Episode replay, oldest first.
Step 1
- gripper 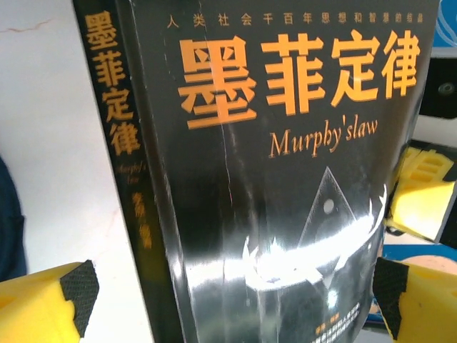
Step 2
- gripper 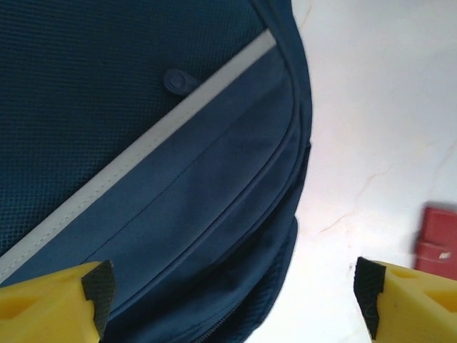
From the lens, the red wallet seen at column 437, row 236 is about 33.6 cm away.
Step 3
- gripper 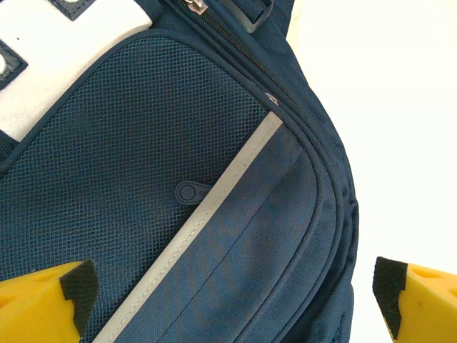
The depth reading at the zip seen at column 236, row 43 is 18.0 cm.
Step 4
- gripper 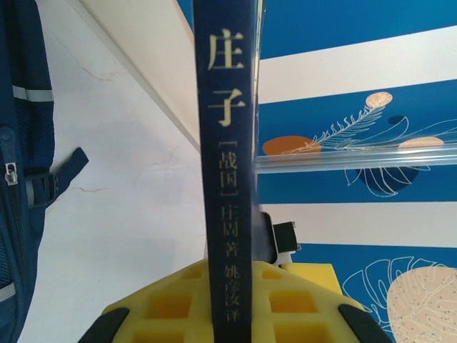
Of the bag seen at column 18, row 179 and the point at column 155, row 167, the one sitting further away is the point at column 155, row 167.
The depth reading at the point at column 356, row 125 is 66.7 cm.
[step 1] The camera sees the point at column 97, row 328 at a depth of 30.5 cm.
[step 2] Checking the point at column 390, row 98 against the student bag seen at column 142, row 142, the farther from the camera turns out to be the point at column 390, row 98.
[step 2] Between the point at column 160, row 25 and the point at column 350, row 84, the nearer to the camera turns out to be the point at column 160, row 25.
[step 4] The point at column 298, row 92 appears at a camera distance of 57.7 cm.
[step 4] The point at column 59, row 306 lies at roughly 34.3 cm from the camera.
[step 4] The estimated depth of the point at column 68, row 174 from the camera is 36.0 cm.
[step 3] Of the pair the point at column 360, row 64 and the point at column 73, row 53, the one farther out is the point at column 360, row 64.
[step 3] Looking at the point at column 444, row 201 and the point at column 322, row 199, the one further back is the point at column 444, row 201.
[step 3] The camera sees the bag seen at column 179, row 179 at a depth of 15.9 cm.
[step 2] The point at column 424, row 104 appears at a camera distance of 32.8 cm.
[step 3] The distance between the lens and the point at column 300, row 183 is 16.7 cm.
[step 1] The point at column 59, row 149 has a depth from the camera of 29.1 cm.
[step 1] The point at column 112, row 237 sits 33.5 cm from the camera.
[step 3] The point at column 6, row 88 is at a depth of 15.8 cm.
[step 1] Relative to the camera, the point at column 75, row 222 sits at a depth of 29.8 cm.
